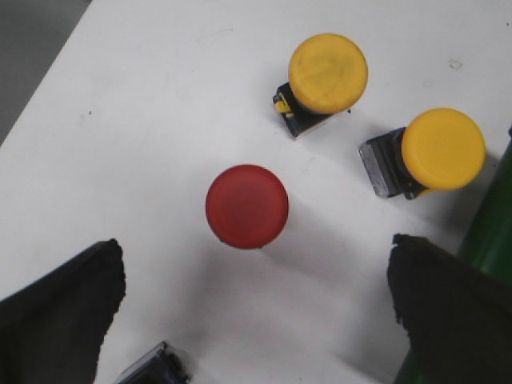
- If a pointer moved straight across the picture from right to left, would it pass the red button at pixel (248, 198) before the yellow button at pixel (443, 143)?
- No.
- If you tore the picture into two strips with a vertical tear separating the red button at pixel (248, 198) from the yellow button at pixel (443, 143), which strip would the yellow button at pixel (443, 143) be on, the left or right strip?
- Right.
